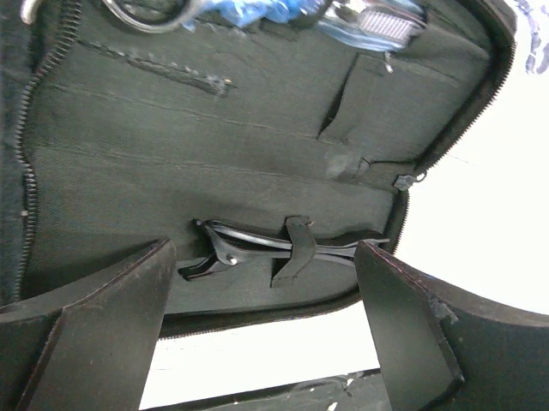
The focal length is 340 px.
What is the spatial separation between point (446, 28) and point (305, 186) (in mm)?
96

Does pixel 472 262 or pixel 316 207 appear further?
pixel 472 262

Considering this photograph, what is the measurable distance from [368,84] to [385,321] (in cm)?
11.1

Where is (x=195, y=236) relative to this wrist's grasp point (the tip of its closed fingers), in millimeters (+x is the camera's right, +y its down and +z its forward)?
(-32, -5, 5)

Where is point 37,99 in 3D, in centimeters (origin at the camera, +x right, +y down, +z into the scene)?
(-7.7, -3.6, 11.1)

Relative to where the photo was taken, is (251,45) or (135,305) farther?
(251,45)

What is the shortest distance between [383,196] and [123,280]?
0.164 m

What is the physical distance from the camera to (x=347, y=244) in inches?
7.88

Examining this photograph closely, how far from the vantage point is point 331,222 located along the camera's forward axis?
0.645ft

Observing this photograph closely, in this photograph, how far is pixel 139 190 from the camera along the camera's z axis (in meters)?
0.140

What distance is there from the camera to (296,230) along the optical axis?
0.181m

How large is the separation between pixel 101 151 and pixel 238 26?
0.072m

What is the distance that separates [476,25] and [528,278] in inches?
16.76

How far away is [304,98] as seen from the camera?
154 millimetres

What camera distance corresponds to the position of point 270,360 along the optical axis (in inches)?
9.03

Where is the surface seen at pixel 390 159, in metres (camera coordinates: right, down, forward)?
(0.072, -0.029, 0.197)

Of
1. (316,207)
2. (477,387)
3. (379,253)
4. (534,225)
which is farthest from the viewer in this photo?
(534,225)

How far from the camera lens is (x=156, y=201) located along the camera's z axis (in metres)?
0.144

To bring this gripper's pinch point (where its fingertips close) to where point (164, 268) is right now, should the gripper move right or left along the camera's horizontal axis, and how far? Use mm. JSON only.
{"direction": "left", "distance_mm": 41}

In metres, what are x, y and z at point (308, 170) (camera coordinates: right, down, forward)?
(0.020, -0.019, 0.170)

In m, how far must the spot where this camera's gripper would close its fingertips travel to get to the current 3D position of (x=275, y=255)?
0.027

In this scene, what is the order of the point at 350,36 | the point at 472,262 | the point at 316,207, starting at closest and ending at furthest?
the point at 350,36, the point at 316,207, the point at 472,262

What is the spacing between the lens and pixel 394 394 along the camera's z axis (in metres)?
0.106

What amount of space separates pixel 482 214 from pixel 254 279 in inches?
9.49

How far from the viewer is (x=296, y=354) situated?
242mm

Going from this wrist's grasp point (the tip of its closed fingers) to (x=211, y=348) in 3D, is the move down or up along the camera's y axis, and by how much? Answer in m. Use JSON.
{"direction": "down", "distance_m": 0.064}
